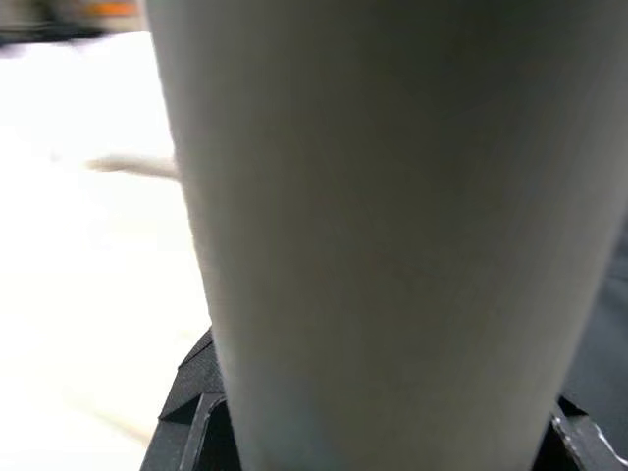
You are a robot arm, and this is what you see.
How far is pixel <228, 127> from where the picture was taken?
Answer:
1.8 inches
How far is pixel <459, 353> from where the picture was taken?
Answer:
2.0 inches
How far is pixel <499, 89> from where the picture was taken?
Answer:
1.6 inches
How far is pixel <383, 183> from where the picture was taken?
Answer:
1.7 inches
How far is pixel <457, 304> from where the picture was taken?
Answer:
1.9 inches
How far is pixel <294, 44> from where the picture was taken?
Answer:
1.6 inches
